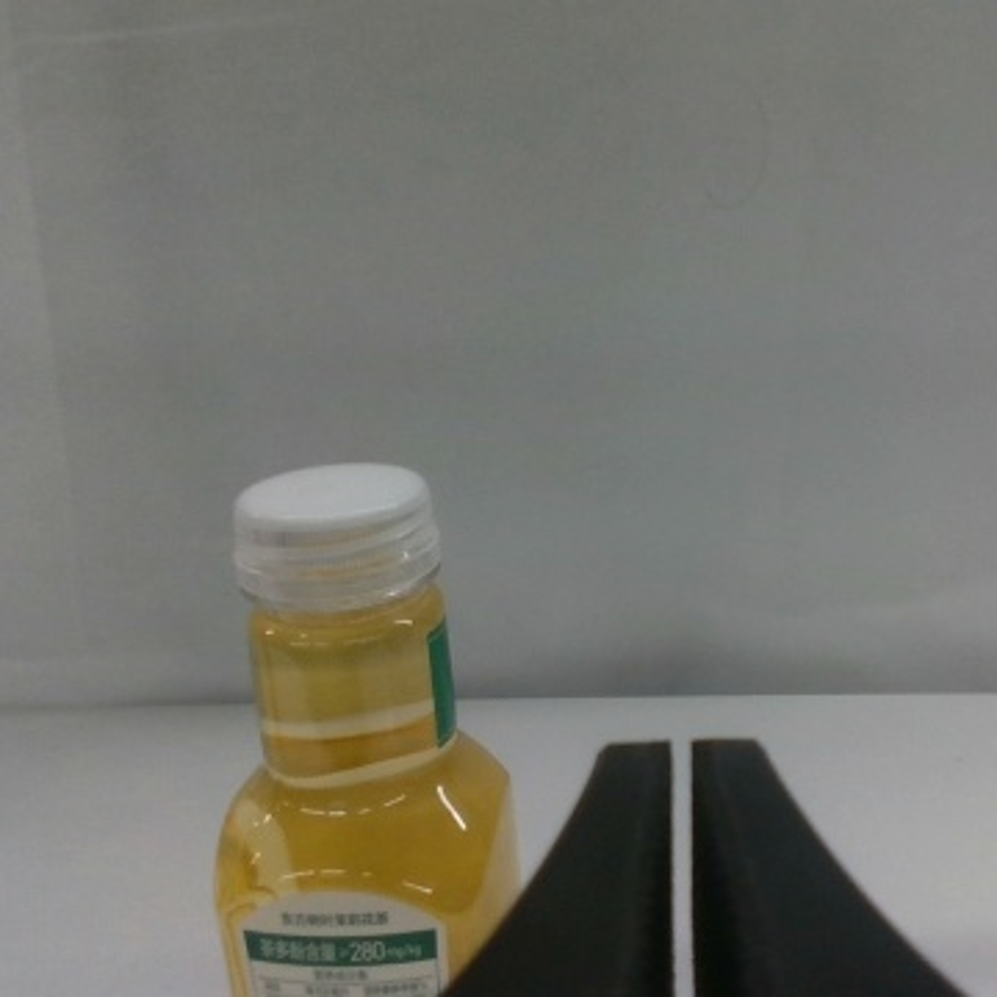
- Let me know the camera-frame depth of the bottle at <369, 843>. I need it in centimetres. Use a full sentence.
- Measured from the camera, the bottle at <369, 843> is 24.6 centimetres away.
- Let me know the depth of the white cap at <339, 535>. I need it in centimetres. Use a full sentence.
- Measured from the camera, the white cap at <339, 535> is 23.4 centimetres away.
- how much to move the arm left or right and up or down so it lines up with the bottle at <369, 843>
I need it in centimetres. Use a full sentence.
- The end effector points straight at the bottle at <369, 843> after shifting 5.9 centimetres left and 7.6 centimetres down.
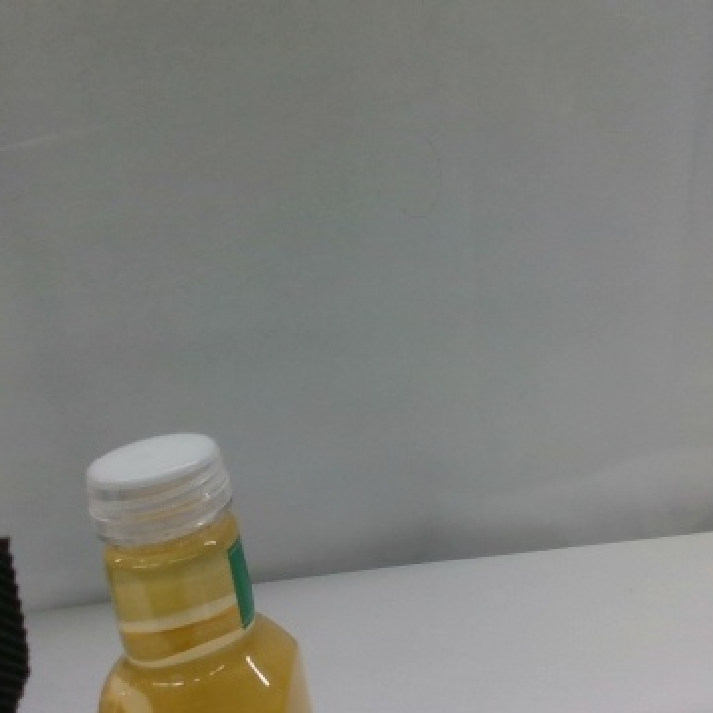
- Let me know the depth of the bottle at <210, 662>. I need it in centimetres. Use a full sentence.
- Measured from the camera, the bottle at <210, 662> is 24.8 centimetres away.
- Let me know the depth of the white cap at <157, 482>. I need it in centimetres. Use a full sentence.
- Measured from the camera, the white cap at <157, 482> is 23.9 centimetres away.
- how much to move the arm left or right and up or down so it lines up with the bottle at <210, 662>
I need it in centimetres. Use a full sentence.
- The end effector points straight at the bottle at <210, 662> after shifting 4.7 centimetres left and 9.3 centimetres down.
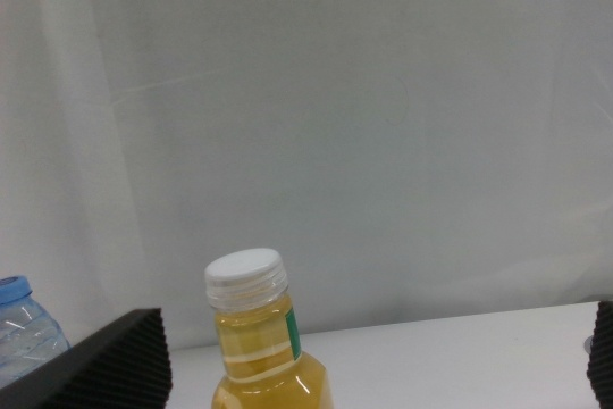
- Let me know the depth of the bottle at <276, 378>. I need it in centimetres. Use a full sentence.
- Measured from the camera, the bottle at <276, 378> is 24.8 centimetres away.
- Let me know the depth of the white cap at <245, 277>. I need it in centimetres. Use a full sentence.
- Measured from the camera, the white cap at <245, 277> is 23.9 centimetres away.
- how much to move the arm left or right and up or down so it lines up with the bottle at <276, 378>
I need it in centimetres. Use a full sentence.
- The end effector points straight at the bottle at <276, 378> after shifting 4.7 centimetres left and 9.2 centimetres down.
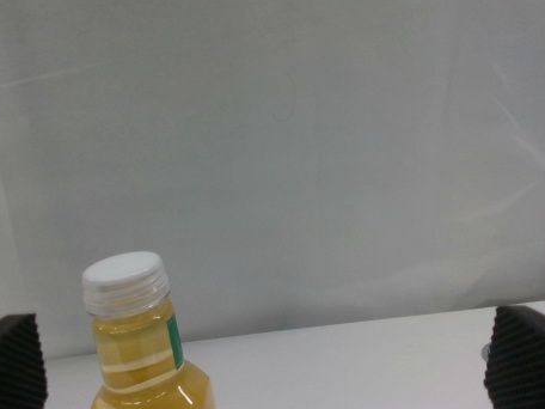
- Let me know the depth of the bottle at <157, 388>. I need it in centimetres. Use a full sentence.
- Measured from the camera, the bottle at <157, 388> is 24.8 centimetres away.
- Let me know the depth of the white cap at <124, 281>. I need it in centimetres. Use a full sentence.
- Measured from the camera, the white cap at <124, 281> is 23.9 centimetres away.
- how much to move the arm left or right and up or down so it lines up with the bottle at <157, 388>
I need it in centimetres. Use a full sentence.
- The end effector points straight at the bottle at <157, 388> after shifting 4.7 centimetres left and 9.2 centimetres down.
